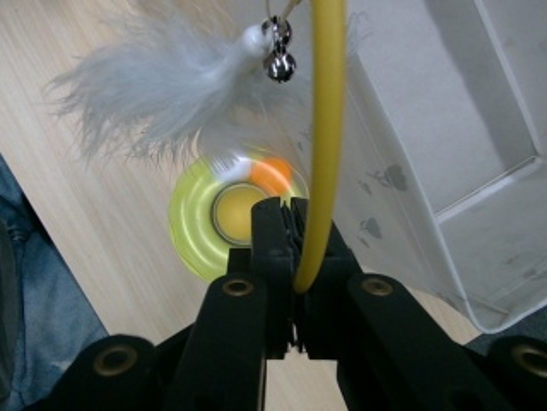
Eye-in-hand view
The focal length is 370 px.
the surface at column 489, row 264-to-surface at column 72, row 327 depth gap (m) ... 0.081
Distance (the surface at column 363, row 71, the surface at column 347, row 288) (m) ... 0.181
greater camera distance (the surface at column 363, row 71, the surface at column 260, row 333) ... surface at column 363, row 71
distance from camera to the surface at column 347, row 288 (m) ... 0.074
deeper of the surface at column 382, row 271 and the surface at column 327, row 331 ... surface at column 382, row 271
line length the surface at column 489, row 264 to the surface at column 72, row 327 (m) ... 0.423
